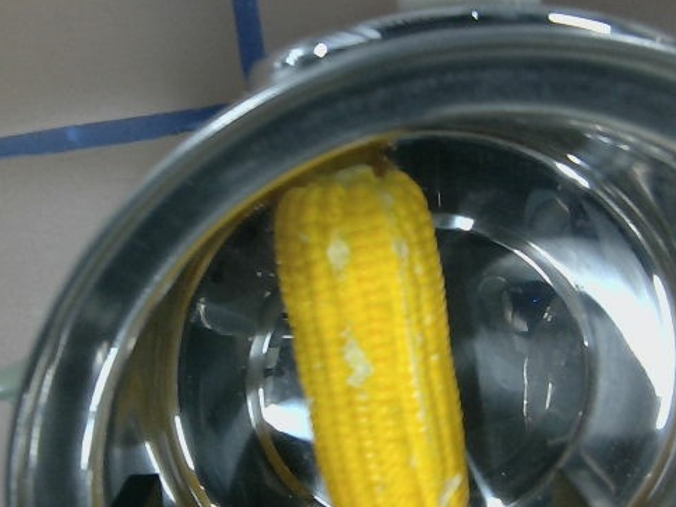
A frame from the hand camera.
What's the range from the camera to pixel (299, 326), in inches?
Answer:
7.6 in.
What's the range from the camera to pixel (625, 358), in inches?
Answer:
9.9 in.
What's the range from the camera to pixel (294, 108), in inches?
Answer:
5.5 in.
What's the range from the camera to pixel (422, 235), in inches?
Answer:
7.6 in.
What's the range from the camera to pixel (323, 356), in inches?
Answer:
7.6 in.
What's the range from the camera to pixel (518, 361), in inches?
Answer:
10.2 in.
